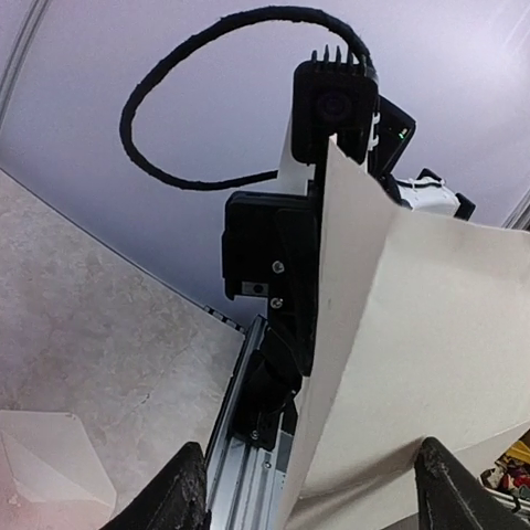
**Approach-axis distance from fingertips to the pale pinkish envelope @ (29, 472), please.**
about 0.10 m

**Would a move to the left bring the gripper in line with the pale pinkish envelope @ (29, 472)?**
yes

